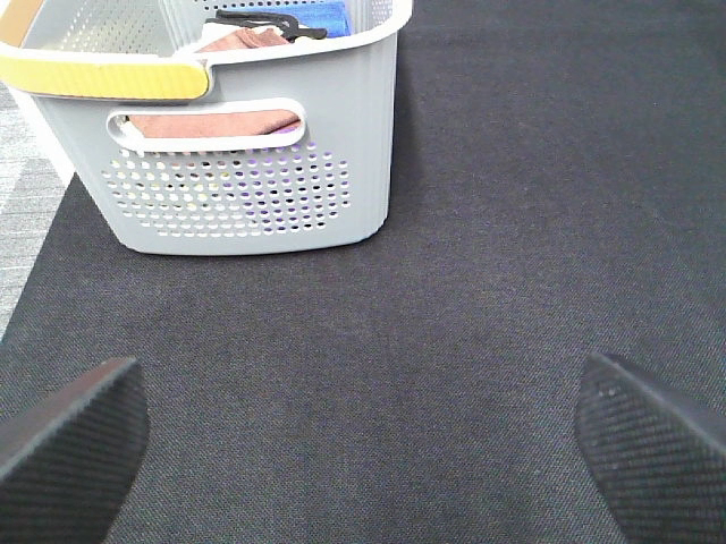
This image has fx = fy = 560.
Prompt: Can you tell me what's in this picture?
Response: A light grey plastic basket with a yellow handle, holding some cloths and a black object, sits on a dark fabric surface in front of two gripper fingers.

Prompt: Can you tell me whether the basket at (250, 169) or the yellow strip at (102, 78) is closer to the camera?
Response: The yellow strip.

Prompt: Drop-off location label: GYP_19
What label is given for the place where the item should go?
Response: The drop-off location label is GYP_19.

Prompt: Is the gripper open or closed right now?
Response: It's open

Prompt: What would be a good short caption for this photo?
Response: Laundry-style basket on dark cloth

